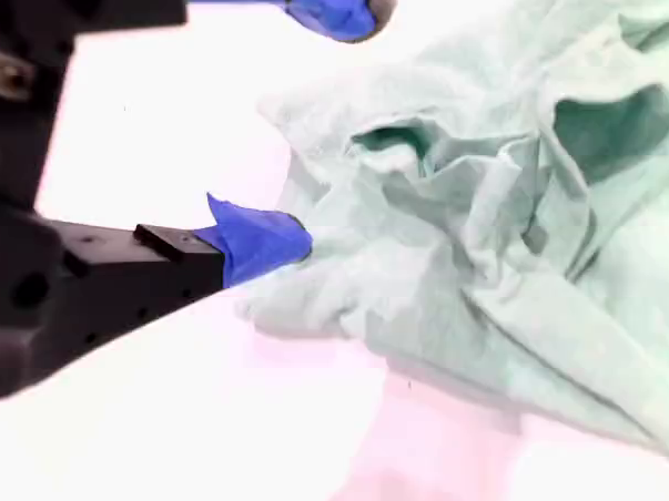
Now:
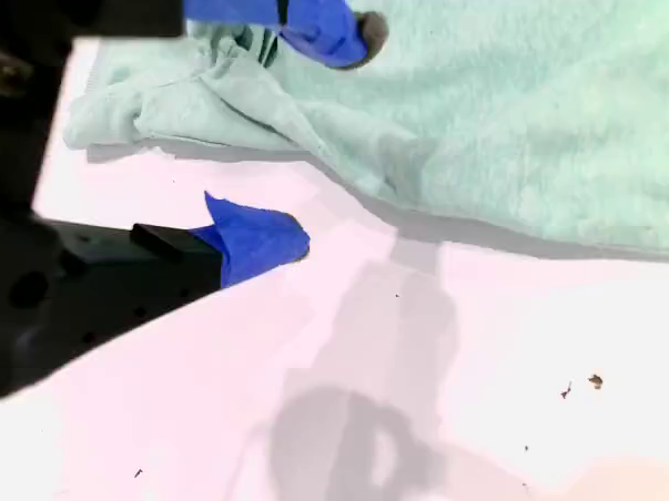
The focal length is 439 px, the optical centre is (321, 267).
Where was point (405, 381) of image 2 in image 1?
out of view
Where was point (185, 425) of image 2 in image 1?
out of view
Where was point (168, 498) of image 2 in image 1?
out of view
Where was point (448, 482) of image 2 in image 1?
out of view
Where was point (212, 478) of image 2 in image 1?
out of view
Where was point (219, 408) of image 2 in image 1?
out of view
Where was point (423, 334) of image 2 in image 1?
out of view
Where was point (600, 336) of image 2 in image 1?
out of view
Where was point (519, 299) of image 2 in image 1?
out of view
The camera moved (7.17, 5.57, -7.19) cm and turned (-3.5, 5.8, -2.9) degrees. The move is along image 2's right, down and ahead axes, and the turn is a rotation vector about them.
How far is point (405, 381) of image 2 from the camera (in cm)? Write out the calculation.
Match in image 1: out of view, so can't triangulate
Depth ~ 14.0 cm
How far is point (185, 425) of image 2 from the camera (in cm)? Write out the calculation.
Match in image 1: out of view, so can't triangulate
Depth ~ 18.8 cm
